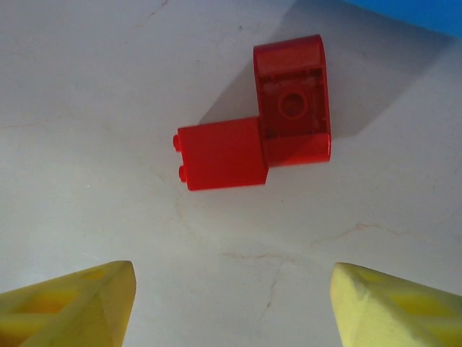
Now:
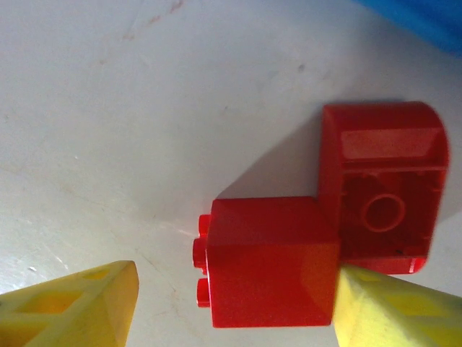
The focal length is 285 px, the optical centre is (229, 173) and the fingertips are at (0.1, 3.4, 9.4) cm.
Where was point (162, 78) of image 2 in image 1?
[159, 47]
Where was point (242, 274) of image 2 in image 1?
[201, 148]
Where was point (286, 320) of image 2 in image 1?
[234, 181]
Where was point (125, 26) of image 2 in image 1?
[137, 19]
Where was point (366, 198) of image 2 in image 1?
[280, 95]
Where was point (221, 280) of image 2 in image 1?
[188, 154]
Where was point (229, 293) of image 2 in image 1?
[194, 163]
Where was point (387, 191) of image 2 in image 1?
[293, 90]
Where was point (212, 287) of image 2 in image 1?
[184, 161]
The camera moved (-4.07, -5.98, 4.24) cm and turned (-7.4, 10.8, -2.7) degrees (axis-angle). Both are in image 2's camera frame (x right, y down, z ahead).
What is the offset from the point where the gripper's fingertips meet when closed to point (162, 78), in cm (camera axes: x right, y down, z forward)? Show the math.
Match in image 1: (159, 47)
Lens distortion: small
Without the rotation = (159, 47) rotated by (7.4, -10.8, 2.7) degrees = (99, -16)
Shift in y = -16 - 78 = -94 px
Pixels from centre = -16 - 173 = -189 px
Depth = (focal length * move down - pixels from centre * move ahead) / shift = (285 * (-5.98) - (-189) * 4.24) / (-94) = (-1704.3 - (-801.36)) / (-94) = -902.94 / (-94) = 9.6 cm
Right of the camera = (x - centre x) * depth / focal length = (162 - 229) * 9.6 / 285 = -2.3 cm
Down from the camera = (y - centre y) * depth / focal length = (78 - 173) * 9.6 / 285 = -3.2 cm
Offset = (right, down, depth) - fingertips = (-2.3, -3.2, 9.6) - (0.1, 3.4, 9.4) = (-2.4, -6.6, 0.2) cm
Between the fingers? no
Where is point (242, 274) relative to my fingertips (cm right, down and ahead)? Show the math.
Match in image 1: (201, 148)
Lens distortion: small
Without the rotation = (201, 148) rotated by (7.4, -10.8, 2.7) degrees = (146, 106)
Shift in y = 106 - 274 = -168 px
Pixels from centre = 106 - 173 = -67 px
Depth = (focal length * move down - pixels from centre * move ahead) / shift = (285 * (-5.98) - (-67) * 4.24) / (-168) = (-1704.3 - (-284.08)) / (-168) = -1420.22 / (-168) = 8.5 cm
Right of the camera = (x - centre x) * depth / focal length = (242 - 229) * 8.5 / 285 = 0.4 cm
Down from the camera = (y - centre y) * depth / focal length = (274 - 173) * 8.5 / 285 = 3.0 cm
Offset = (right, down, depth) - fingertips = (0.4, 3.0, 8.5) - (0.1, 3.4, 9.4) = (0.3, -0.4, -0.9) cm
Between the fingers? yes
